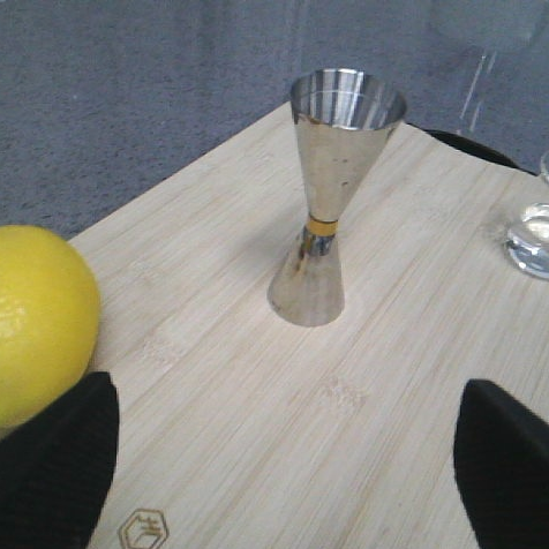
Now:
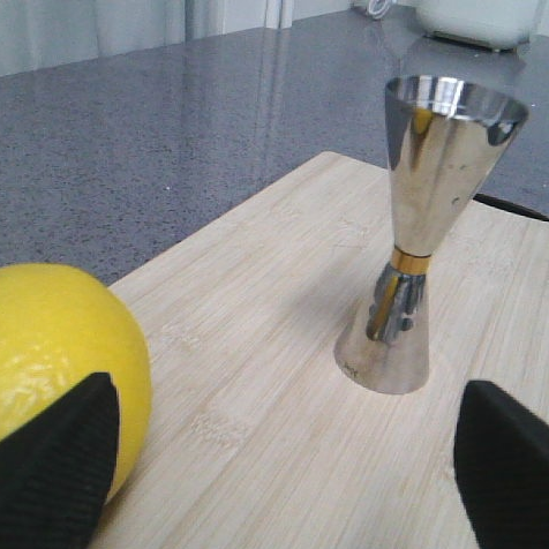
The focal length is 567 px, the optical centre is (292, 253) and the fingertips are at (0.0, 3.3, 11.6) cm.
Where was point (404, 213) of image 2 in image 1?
[310, 189]
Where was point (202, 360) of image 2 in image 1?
[158, 292]
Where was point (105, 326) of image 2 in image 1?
[58, 280]
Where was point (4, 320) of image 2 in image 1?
out of view
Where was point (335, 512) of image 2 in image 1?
[236, 413]
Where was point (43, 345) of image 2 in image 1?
[6, 298]
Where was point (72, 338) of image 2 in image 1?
[28, 292]
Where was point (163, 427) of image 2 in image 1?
[119, 345]
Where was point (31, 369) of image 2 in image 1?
out of view
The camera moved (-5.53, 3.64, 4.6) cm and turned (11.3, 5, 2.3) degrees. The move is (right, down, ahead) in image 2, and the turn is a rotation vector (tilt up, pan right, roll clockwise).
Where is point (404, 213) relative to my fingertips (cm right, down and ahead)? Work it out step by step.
In image 1: (310, 189)
Lens distortion: small
With the camera's turn undone = (310, 189) rotated by (-11.3, -5, -2.3) degrees = (260, 302)
Parallax in x = 260 - 404 = -144 px
Pixels from centre = 260 - 292 = -32 px
Depth = (focal length * move right - pixels from centre * move ahead) / parallax = (567 * (-5.53) - (-32) * 4.6) / (-144) = (-3135.51 - (-147.2)) / (-144) = -2988.31 / (-144) = 20.8 cm
Right of the camera = (x - centre x) * depth / focal length = (404 - 292) * 20.8 / 567 = 4.1 cm
Down from the camera = (y - centre y) * depth / focal length = (213 - 253) * 20.8 / 567 = -1.5 cm
Offset = (right, down, depth) - fingertips = (4.1, -1.5, 20.8) - (0.0, 3.3, 11.6) = (4.1, -4.8, 9.2) cm
Would the fingertips close on that exact spot? no
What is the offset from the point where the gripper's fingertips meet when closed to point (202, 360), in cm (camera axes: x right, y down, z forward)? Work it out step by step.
In image 1: (158, 292)
Lens distortion: small
With the camera's turn undone = (158, 292) rotated by (-11.3, -5, -2.3) degrees = (103, 417)
Parallax in x = 103 - 202 = -99 px
Pixels from centre = 103 - 292 = -189 px
Depth = (focal length * move right - pixels from centre * move ahead) / parallax = (567 * (-5.53) - (-189) * 4.6) / (-99) = (-3135.51 - (-869.4)) / (-99) = -2266.11 / (-99) = 22.9 cm
Right of the camera = (x - centre x) * depth / focal length = (202 - 292) * 22.9 / 567 = -3.6 cm
Down from the camera = (y - centre y) * depth / focal length = (360 - 253) * 22.9 / 567 = 4.3 cm
Offset = (right, down, depth) - fingertips = (-3.6, 4.3, 22.9) - (0.0, 3.3, 11.6) = (-3.6, 1.0, 11.3) cm
Would the fingertips close on that exact spot? no
